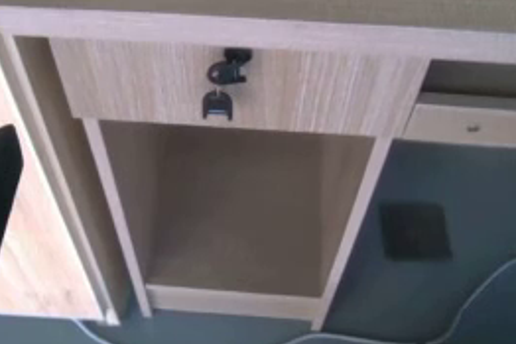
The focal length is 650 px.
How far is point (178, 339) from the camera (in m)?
1.012
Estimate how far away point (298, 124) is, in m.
0.547
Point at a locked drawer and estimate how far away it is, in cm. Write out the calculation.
Position in the image: (329, 93)
Opposite edges: (61, 77), (413, 98)
Apparent span = √((413 - 61)² + (98 - 77)²) = 353 px
Physical span ≈ 27.8 cm
Depth = focal length · physical span / apparent span = 650 · 27.8 / 353 = 51.2 cm
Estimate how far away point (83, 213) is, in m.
0.721
